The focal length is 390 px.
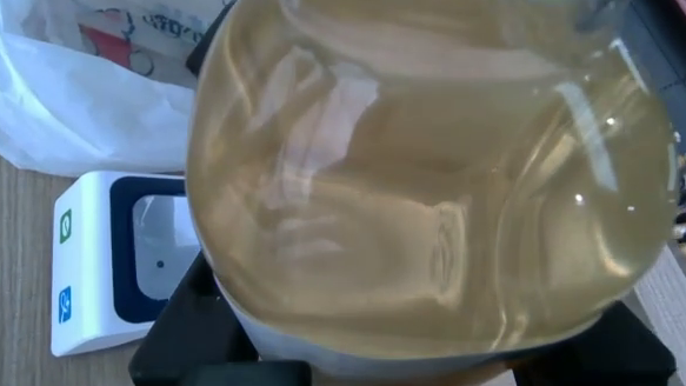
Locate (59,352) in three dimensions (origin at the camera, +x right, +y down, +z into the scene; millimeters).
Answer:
(-149, 84, 196)

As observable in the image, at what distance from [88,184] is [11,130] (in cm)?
5.6

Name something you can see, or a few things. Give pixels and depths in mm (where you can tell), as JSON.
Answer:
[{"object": "white shopping bag", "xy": [79, 92], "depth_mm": 197}, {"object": "bottle", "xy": [433, 173]}, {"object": "scanner", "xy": [120, 268], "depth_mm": 198}]

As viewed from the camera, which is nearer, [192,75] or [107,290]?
[107,290]

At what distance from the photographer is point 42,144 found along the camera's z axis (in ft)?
0.695

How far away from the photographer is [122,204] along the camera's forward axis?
212mm

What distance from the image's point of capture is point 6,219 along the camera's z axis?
0.717 feet

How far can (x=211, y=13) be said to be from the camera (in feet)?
1.261

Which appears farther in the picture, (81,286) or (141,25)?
(141,25)

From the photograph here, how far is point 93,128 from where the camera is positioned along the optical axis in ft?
0.667

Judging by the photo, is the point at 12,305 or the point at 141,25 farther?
the point at 141,25

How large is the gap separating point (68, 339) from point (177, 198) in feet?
0.301

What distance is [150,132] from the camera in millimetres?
224

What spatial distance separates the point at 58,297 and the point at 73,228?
3.9 cm

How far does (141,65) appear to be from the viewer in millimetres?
327

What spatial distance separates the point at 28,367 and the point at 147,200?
0.106m

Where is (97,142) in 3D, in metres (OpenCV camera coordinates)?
(-0.135, -0.027, 0.206)

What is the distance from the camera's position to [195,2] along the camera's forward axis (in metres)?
0.371
